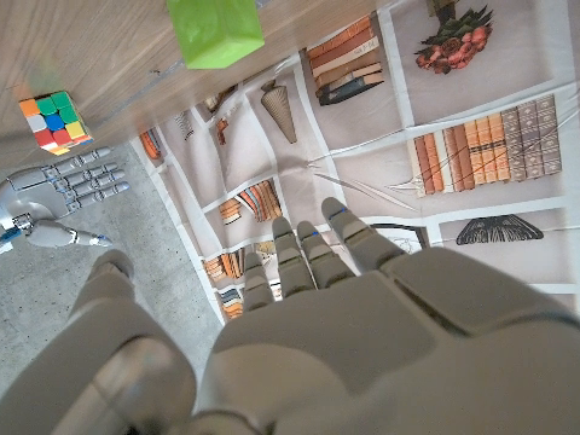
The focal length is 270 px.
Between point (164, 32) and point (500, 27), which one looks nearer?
point (164, 32)

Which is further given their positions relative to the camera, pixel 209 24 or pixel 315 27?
pixel 315 27

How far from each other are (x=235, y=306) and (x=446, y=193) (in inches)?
31.64

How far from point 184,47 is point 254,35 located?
6.3 centimetres

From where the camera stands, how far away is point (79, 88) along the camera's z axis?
0.331 m

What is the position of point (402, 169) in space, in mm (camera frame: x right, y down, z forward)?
(207, -82, 542)

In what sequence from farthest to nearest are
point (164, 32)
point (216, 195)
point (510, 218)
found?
point (216, 195) → point (510, 218) → point (164, 32)

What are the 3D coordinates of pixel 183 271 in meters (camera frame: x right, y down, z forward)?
(-0.466, 0.213, 1.109)

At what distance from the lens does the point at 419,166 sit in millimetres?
529

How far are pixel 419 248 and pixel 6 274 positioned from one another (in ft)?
3.373

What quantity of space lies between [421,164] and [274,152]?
0.324m

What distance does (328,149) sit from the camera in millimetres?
605

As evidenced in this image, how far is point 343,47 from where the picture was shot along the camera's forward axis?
522mm

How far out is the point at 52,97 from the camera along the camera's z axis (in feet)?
1.016

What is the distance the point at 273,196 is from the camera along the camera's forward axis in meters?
0.715

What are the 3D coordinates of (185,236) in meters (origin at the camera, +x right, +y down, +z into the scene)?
(-0.416, 0.068, 1.017)

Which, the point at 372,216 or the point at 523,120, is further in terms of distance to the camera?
the point at 372,216

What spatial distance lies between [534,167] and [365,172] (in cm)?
24.5

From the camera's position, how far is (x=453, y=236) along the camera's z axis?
544 mm

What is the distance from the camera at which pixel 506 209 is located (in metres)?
0.495

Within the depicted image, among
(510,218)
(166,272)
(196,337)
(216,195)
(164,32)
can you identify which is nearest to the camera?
(164,32)

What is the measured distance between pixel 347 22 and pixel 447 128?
23.8cm

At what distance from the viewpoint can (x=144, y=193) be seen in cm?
97.8
